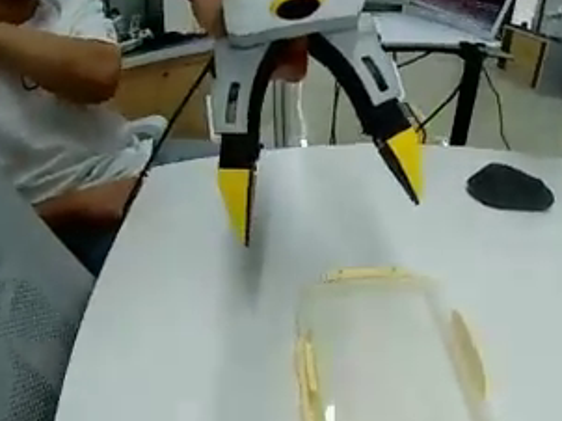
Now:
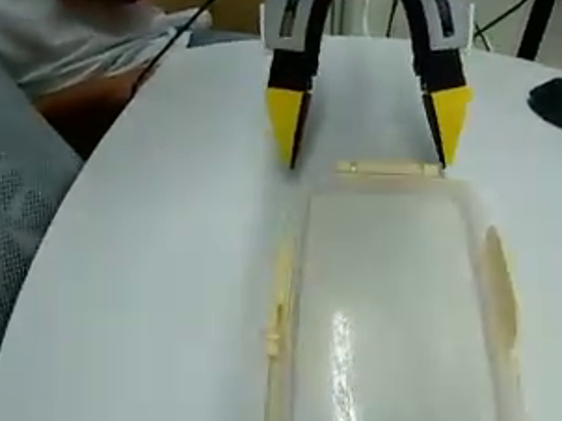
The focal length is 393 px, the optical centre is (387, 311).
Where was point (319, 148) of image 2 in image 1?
[305, 260]
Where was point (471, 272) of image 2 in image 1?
[443, 347]
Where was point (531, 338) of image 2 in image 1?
[497, 388]
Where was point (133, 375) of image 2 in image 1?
out of view
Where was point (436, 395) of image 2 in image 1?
out of view
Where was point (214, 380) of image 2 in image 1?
out of view
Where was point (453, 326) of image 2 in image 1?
[437, 390]
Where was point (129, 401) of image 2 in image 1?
out of view
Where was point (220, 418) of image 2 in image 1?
out of view
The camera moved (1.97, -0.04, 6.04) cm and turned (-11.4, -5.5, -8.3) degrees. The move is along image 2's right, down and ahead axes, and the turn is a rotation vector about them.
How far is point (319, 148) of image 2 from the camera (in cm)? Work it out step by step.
In image 1: (305, 260)
Lens distortion: too large to triangulate
Depth by eye ≈ 24.9 cm
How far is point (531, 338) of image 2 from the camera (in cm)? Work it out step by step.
In image 1: (497, 388)
Lens distortion: too large to triangulate
Depth by eye ≈ 19.2 cm
